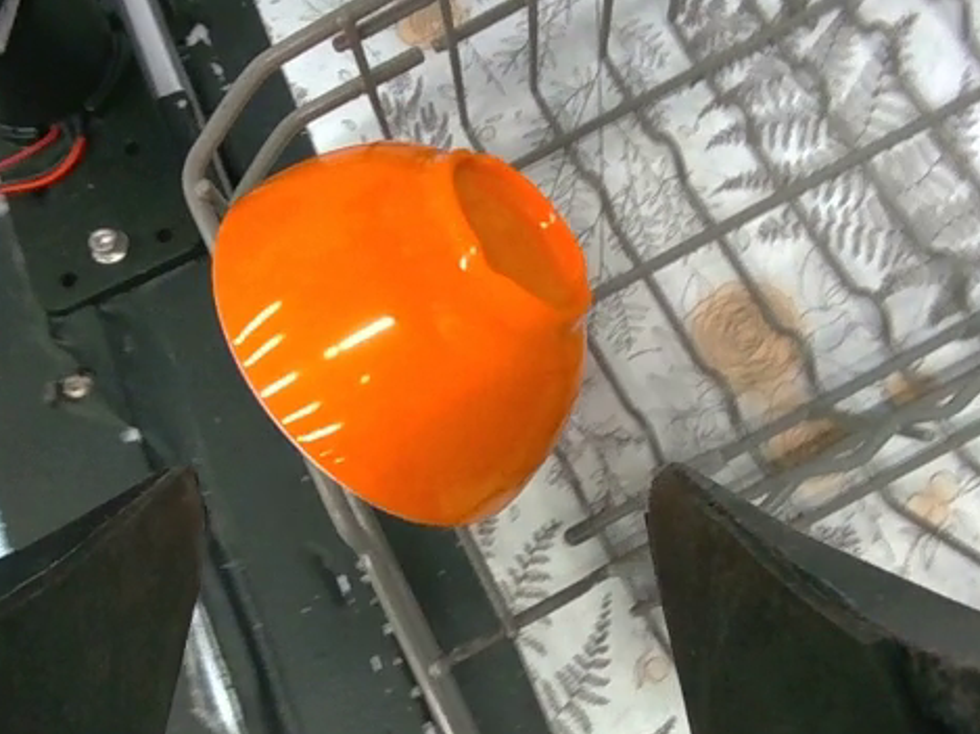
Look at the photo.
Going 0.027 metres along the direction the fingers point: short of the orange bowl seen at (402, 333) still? Yes.
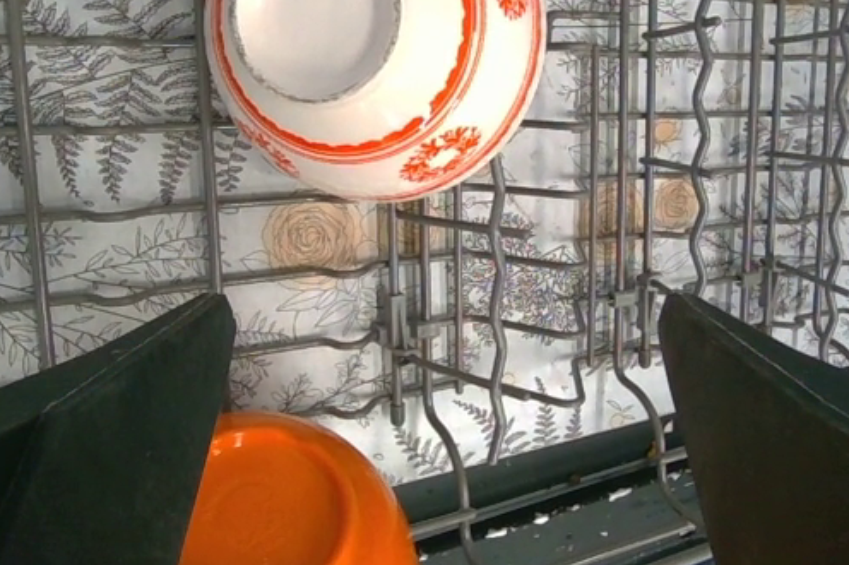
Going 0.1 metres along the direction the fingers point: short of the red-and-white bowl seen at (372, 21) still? No.
